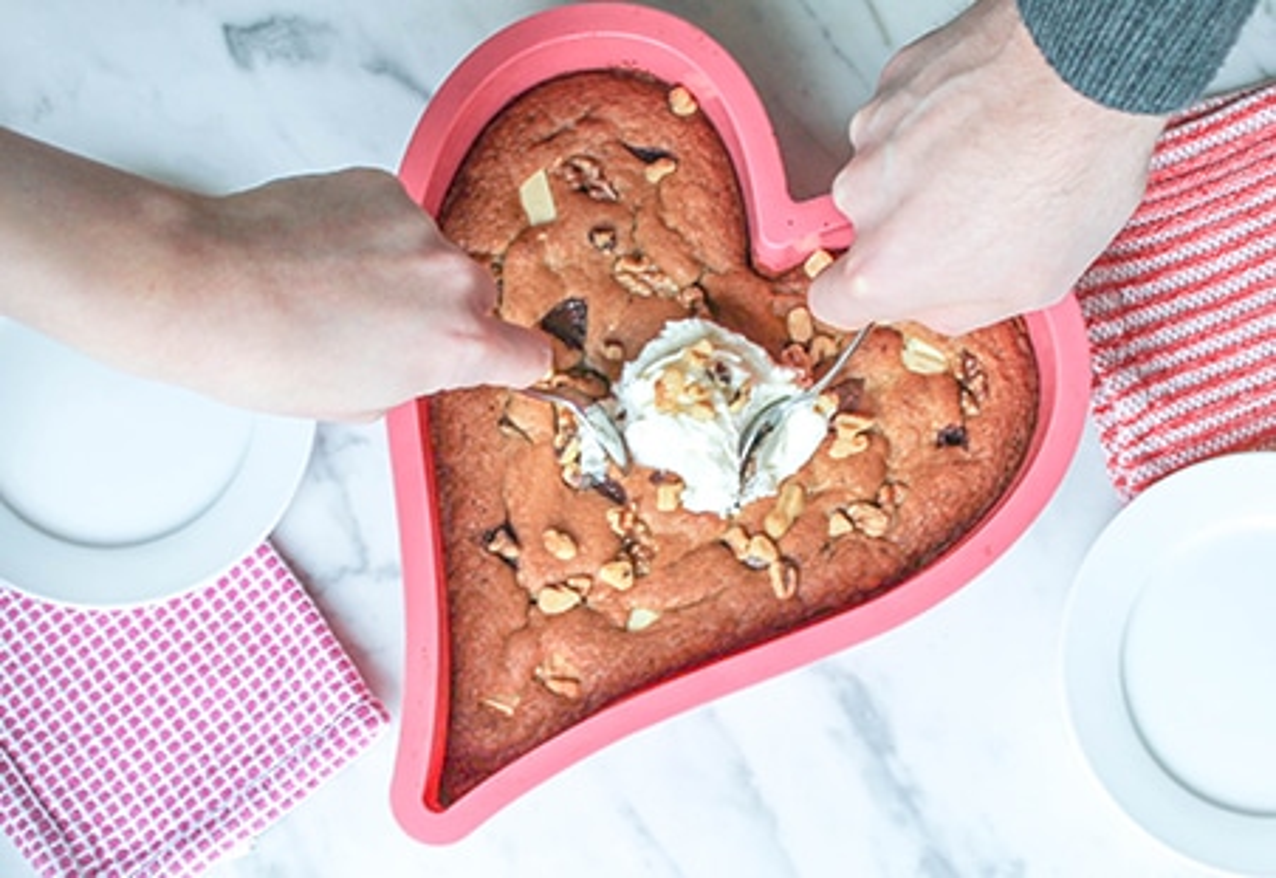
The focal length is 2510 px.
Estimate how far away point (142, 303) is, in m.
0.827
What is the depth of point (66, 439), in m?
1.006
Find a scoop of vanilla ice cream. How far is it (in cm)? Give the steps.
Position in the image: (712, 413)
Edge pixels: (636, 359), (791, 472)
Size in the image = √((791 − 636)² + (472 − 359)²) = 192 px
Actual size ≈ 7.3 cm
Distance from the camera = focal length × actual size / size in the image = 2510 × 7.3 / 192 = 95.4 cm
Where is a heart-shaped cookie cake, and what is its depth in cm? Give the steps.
Position in the image: (633, 540)
Edge pixels: (650, 681), (695, 100)
Size in the image = √((695 − 650)² + (681 − 100)²) = 583 px
Actual size ≈ 22.6 cm
Distance from the camera = focal length × actual size / size in the image = 2510 × 22.6 / 583 = 97.3 cm
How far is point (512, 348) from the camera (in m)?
0.882
